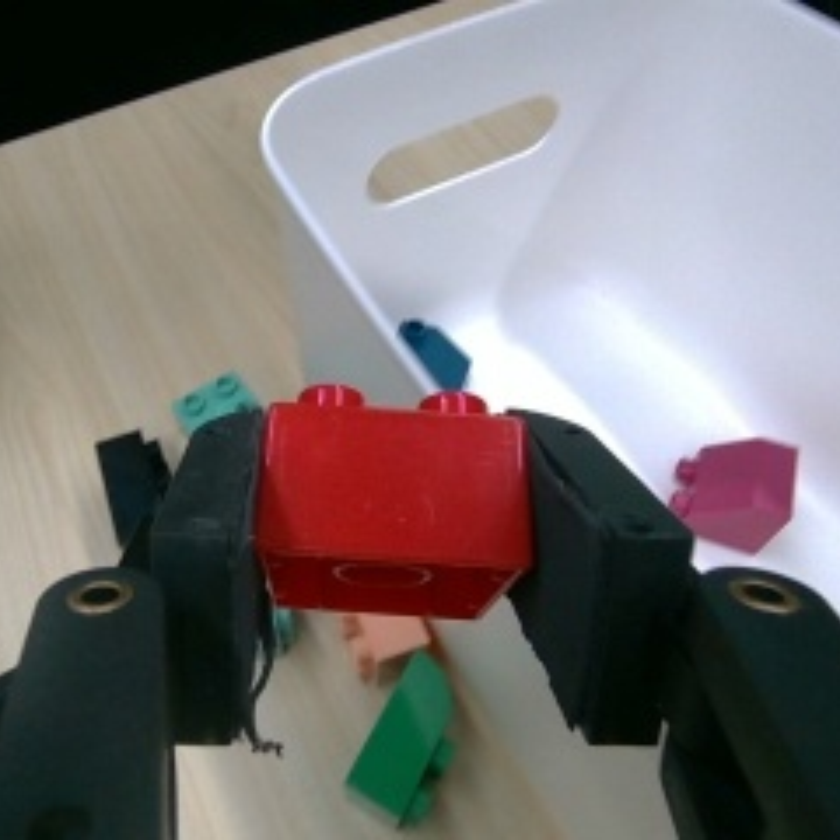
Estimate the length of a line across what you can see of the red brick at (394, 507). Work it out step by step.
Physical size ≈ 2.7 cm
Edge pixels: (389, 615), (399, 412)
Size in the image = √((399 − 389)² + (615 − 412)²) = 203 px
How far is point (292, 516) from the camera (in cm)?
8.9
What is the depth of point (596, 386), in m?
0.335
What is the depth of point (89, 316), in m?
0.382
